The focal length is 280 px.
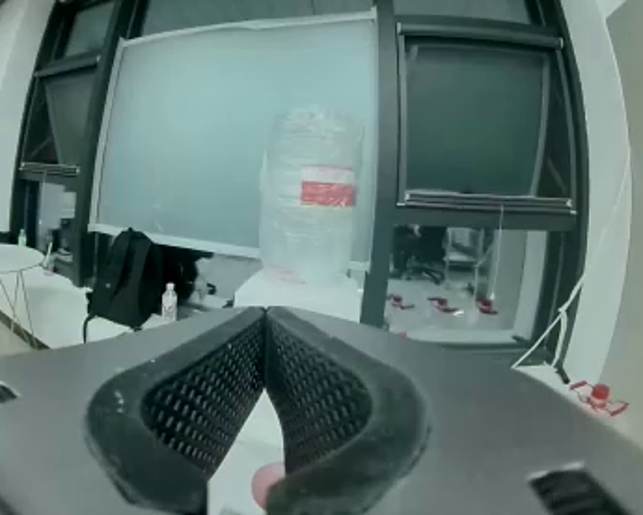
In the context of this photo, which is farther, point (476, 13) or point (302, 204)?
point (476, 13)

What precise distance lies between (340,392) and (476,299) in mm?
1698

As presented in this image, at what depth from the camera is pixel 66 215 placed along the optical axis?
148.8 centimetres

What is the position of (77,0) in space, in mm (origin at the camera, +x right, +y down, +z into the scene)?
(-1976, -1979, 1089)

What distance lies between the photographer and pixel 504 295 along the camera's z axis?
1569 mm

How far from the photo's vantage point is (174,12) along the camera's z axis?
114.3cm

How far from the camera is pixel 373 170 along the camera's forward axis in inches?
46.78

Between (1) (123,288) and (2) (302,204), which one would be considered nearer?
(2) (302,204)

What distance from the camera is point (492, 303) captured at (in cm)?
156.7

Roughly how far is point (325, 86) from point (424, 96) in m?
0.46

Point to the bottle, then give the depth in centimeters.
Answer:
(310, 196), 64.9 centimeters

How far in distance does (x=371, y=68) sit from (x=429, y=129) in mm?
389

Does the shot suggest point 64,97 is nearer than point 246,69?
No

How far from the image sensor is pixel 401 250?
139.3 cm

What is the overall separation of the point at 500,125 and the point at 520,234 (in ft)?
2.06

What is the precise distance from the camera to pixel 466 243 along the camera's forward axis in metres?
1.43

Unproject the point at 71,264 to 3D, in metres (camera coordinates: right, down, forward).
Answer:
(-1.529, 0.148, 1.380)

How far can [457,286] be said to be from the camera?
1492mm
